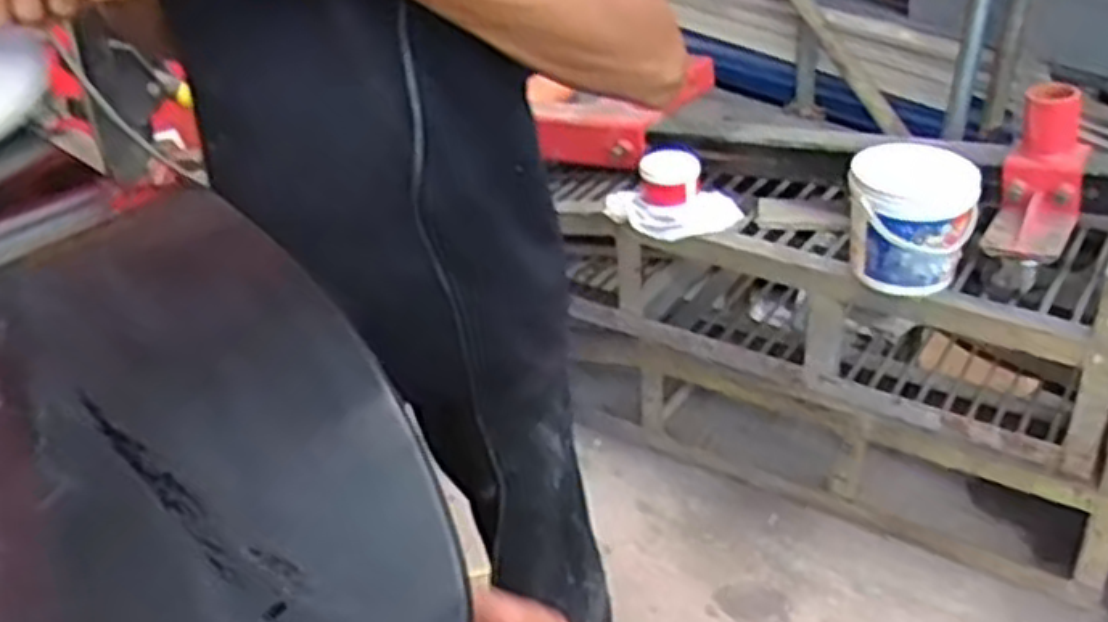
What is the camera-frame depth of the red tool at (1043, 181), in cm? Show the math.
Edges: (1068, 84), (1023, 259)
True size across the line of sight ~ 29.3 cm
Size in pixels = sqrt((1068 - 1023)**2 + (259 - 84)**2) = 181 px
Focal length ~ 1030 px
Depth = focal length * true size / size in pixels = 1030 * 29.3 / 181 = 166.7 cm
